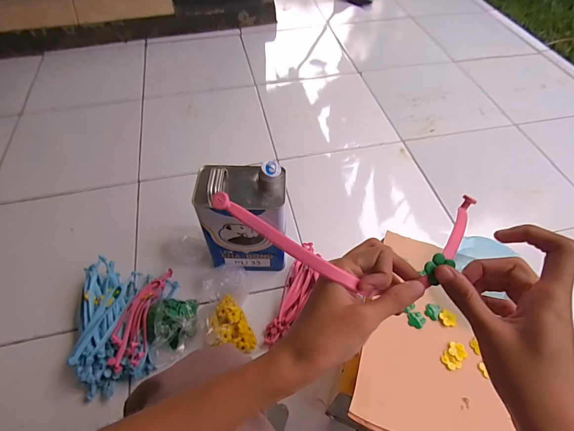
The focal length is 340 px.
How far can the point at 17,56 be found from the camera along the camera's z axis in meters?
1.272

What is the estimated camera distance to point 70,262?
2.573 feet

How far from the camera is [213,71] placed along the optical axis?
54.55 inches

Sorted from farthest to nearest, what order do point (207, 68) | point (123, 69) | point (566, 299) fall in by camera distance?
point (207, 68), point (123, 69), point (566, 299)

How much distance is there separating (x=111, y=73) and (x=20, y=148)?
1.393ft

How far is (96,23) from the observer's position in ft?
4.156

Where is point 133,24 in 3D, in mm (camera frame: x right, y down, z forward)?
(-601, -743, 1310)

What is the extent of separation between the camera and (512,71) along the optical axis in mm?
1244

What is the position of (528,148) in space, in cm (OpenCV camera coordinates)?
(70.5, -19.5, 97.8)

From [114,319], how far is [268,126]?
2.304 ft

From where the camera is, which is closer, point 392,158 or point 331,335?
point 331,335

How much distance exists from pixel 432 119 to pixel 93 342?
108.9 cm

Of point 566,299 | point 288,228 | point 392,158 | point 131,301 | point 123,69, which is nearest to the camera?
point 566,299

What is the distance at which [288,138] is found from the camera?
1041 mm

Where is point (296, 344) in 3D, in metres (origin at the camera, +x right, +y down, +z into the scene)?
(0.007, 0.089, 0.232)

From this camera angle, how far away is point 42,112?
107.9 centimetres

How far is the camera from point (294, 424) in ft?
1.954

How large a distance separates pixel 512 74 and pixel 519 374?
1399 mm

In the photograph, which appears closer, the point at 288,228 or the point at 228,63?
the point at 288,228

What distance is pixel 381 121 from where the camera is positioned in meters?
1.069

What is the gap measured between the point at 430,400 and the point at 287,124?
86.5 cm

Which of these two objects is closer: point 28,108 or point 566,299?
point 566,299

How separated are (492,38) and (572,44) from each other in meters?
0.596
